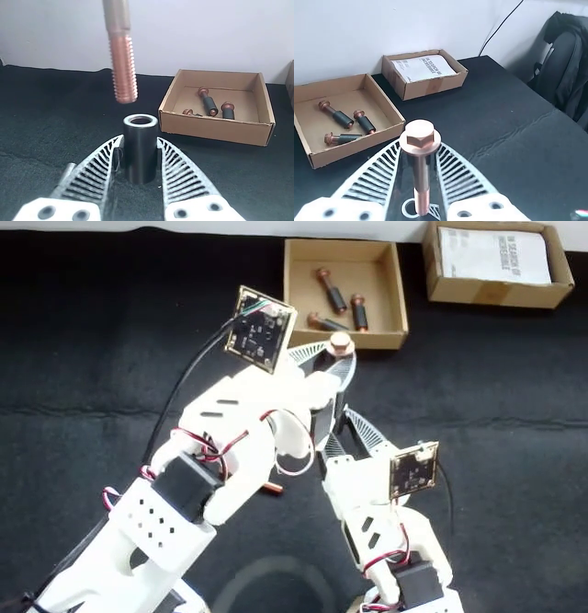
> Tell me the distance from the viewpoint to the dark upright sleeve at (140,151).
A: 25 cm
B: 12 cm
B
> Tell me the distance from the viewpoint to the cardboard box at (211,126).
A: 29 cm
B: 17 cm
A
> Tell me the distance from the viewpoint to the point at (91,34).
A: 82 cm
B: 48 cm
B
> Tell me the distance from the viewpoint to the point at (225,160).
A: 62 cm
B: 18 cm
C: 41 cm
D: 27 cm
D
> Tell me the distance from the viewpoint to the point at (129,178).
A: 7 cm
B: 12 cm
B
